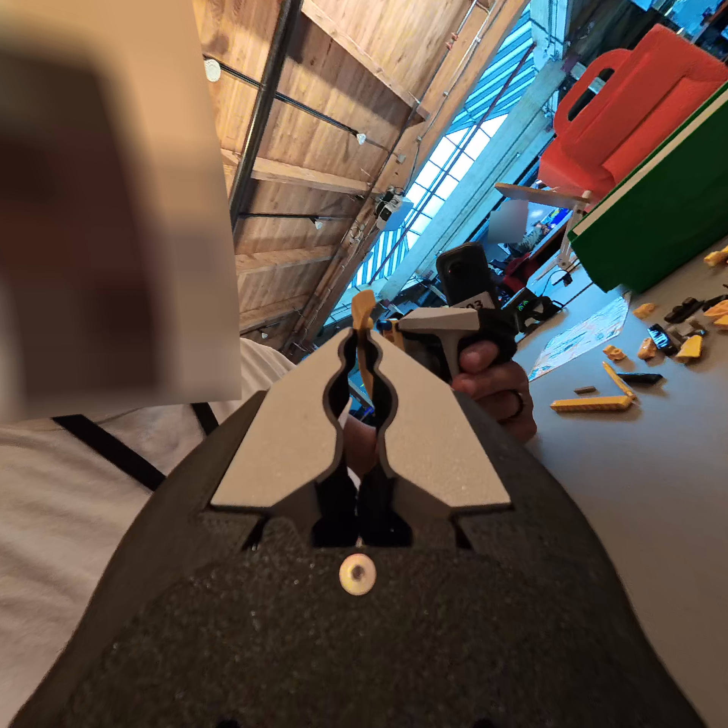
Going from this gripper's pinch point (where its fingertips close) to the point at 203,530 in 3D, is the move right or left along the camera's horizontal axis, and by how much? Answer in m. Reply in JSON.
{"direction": "left", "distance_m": 0.030}

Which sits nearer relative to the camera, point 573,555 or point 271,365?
point 573,555

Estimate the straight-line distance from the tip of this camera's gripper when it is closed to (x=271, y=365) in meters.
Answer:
0.291

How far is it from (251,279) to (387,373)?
4651mm

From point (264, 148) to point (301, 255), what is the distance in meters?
1.653

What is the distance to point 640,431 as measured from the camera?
0.202 m

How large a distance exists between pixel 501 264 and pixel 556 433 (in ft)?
13.968

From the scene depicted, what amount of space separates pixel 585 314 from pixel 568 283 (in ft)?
1.016

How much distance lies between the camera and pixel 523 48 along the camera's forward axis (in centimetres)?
490.2

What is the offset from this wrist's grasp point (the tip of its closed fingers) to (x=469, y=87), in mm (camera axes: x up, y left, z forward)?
(3705, -1423, 3962)

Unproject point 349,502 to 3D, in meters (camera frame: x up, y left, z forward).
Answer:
(-0.140, 0.015, 0.307)

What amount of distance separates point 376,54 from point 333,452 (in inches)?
183.10

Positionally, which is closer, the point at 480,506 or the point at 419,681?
the point at 419,681

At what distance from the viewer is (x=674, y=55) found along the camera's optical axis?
25.20 inches

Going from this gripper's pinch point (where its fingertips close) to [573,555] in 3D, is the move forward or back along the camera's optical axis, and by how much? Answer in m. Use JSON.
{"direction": "back", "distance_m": 0.097}

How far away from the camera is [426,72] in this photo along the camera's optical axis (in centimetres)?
401.5

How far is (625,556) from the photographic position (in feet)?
0.487

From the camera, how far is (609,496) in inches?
7.18

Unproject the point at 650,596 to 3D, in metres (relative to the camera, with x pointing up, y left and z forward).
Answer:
(-0.097, -0.120, 0.128)

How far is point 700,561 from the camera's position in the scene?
12.4cm

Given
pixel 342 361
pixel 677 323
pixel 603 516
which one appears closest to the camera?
pixel 342 361

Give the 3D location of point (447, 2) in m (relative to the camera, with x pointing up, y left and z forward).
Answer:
(4.083, -0.939, 3.446)

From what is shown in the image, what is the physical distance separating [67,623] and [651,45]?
1.240 meters

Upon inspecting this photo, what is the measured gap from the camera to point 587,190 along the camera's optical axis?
0.778m

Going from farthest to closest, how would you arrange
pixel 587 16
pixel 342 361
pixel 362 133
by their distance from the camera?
pixel 587 16 → pixel 362 133 → pixel 342 361

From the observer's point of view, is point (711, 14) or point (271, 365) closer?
point (271, 365)

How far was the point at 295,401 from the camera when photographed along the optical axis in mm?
91
